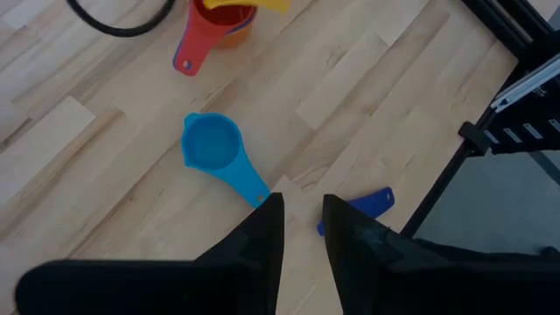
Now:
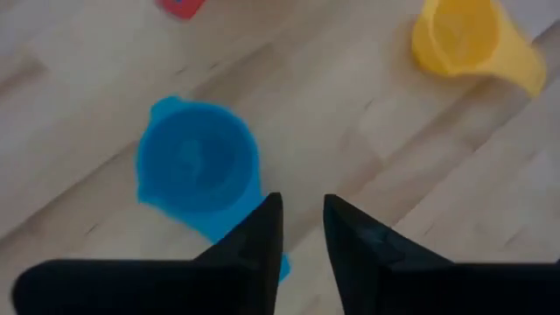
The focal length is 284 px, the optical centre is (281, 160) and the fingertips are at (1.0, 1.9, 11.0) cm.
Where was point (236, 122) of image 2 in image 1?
[228, 121]
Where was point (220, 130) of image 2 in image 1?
[220, 126]
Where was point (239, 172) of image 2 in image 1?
[233, 147]
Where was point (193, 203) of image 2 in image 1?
[213, 165]
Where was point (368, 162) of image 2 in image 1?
[306, 133]
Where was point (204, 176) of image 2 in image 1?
[215, 151]
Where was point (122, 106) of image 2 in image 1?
[166, 124]
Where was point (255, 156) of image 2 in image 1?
[240, 137]
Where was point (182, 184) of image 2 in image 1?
[205, 157]
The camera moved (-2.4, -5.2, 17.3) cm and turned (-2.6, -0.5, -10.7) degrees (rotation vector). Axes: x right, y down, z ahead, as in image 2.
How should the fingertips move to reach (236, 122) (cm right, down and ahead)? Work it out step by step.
Same point in image 1: (228, 121)
Lens distortion: small
Without the rotation = (228, 121) rotated by (2.6, 0.5, 10.7) degrees = (240, 99)
Parallax in y = 99 − 122 = -23 px
Pixels from centre = 99 − 160 = -61 px
Depth = (focal length × move down − pixels from centre × move ahead) / parallax = (284 × (-5.2) − (-61) × 17.3) / (-23) = (-1476.8 − (-1055.3)) / (-23) = -421.5 / (-23) = 18.3 cm
Right of the camera = (x − centre x) × depth / focal length = (236 − 281) × 18.3 / 284 = -2.9 cm
Down from the camera = (y − centre y) × depth / focal length = (122 − 160) × 18.3 / 284 = -2.4 cm
From the fingertips = (right, down, depth) − fingertips = (-2.9, -2.4, 18.3) − (1.0, 1.9, 11.0) = (-3.9, -4.3, 7.3) cm
Between the fingers? no
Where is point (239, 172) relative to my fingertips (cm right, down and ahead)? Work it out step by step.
Same point in image 1: (233, 147)
Lens distortion: small
Without the rotation = (233, 147) rotated by (2.6, 0.5, 10.7) degrees = (240, 126)
Parallax in y = 126 − 172 = -46 px
Pixels from centre = 126 − 160 = -34 px
Depth = (focal length × move down − pixels from centre × move ahead) / parallax = (284 × (-5.2) − (-34) × 17.3) / (-46) = (-1476.8 − (-588.2)) / (-46) = -888.6 / (-46) = 19.3 cm
Right of the camera = (x − centre x) × depth / focal length = (239 − 281) × 19.3 / 284 = -2.9 cm
Down from the camera = (y − centre y) × depth / focal length = (172 − 160) × 19.3 / 284 = 0.8 cm
From the fingertips = (right, down, depth) − fingertips = (-2.9, 0.8, 19.3) − (1.0, 1.9, 11.0) = (-3.9, -1.1, 8.3) cm
Between the fingers? no
